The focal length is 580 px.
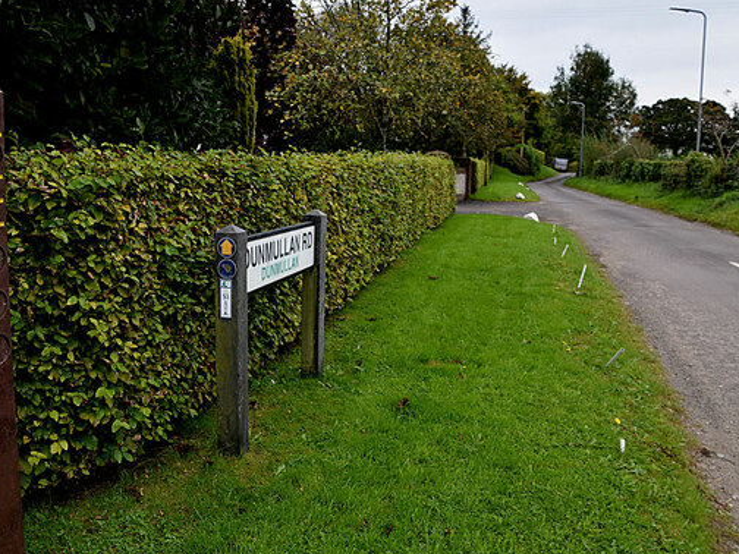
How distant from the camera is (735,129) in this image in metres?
37.1

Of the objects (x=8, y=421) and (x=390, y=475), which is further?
(x=390, y=475)

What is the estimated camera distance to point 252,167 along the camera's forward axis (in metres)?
4.78

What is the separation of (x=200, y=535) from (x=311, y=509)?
0.62 meters

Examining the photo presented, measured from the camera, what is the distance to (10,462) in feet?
8.25

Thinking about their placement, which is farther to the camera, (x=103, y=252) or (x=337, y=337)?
(x=337, y=337)

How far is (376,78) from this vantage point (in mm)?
15378

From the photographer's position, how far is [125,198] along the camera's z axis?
3.26 metres

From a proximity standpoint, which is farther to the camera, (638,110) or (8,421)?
(638,110)

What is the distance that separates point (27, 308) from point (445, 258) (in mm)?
8421

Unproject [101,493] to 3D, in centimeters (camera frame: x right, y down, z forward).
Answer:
(-156, 126, 336)

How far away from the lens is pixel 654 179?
31150 millimetres

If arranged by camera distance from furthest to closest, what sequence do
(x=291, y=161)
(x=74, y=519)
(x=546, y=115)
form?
1. (x=546, y=115)
2. (x=291, y=161)
3. (x=74, y=519)

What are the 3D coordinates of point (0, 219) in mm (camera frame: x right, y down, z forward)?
(-1529, -240, 2350)

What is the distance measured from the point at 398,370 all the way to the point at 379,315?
181cm

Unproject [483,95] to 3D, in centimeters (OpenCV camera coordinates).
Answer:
(647, -1034, 3302)

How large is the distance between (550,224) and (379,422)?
13.5 m

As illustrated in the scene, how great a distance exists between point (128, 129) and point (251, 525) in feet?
13.9

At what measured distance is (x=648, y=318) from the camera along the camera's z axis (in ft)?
25.1

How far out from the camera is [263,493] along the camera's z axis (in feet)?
11.3

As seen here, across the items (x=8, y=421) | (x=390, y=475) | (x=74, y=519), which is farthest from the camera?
(x=390, y=475)

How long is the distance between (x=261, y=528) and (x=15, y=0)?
4.08 meters

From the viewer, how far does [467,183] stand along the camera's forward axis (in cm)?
2673
